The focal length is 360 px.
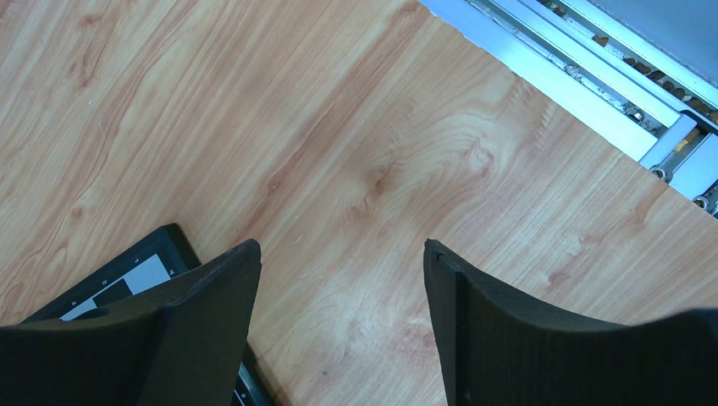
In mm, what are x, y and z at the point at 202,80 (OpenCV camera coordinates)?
(-104, -82, 247)

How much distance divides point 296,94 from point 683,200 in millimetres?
233

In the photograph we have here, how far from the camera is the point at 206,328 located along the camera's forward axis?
93 mm

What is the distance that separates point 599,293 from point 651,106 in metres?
0.118

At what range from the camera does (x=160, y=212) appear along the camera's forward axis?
26.1cm

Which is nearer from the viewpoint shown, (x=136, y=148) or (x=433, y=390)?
(x=433, y=390)

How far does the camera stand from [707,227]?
19.9cm

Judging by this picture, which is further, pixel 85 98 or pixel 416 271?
pixel 85 98

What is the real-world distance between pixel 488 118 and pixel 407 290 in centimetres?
11.7

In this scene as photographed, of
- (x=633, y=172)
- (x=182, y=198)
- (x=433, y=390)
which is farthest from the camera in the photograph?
(x=182, y=198)

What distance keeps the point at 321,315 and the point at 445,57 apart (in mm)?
182

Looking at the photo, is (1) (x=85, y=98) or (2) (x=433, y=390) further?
(1) (x=85, y=98)

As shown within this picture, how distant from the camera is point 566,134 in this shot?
0.208 m

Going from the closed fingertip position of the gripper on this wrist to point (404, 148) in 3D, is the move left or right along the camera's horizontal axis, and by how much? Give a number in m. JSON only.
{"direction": "right", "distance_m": 0.036}

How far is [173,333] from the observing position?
0.252 feet

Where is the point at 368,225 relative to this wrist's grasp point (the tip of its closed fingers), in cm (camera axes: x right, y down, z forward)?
(1.4, -0.4, 8.4)

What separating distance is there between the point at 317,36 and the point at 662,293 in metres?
0.255

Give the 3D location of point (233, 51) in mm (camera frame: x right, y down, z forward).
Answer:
(-82, -100, 242)

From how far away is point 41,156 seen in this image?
0.276 m

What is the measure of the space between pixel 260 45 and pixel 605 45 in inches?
9.25

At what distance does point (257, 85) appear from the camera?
0.240 m

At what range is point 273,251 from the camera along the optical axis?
0.809 feet

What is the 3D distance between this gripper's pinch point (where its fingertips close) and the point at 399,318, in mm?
108

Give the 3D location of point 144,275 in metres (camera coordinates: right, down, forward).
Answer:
(-0.145, 0.051, 0.248)

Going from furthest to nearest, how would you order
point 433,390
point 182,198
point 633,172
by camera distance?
point 182,198
point 433,390
point 633,172

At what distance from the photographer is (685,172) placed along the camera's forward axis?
21.8 cm

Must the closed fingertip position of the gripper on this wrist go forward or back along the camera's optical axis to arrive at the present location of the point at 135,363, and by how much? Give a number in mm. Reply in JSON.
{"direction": "back", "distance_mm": 85}
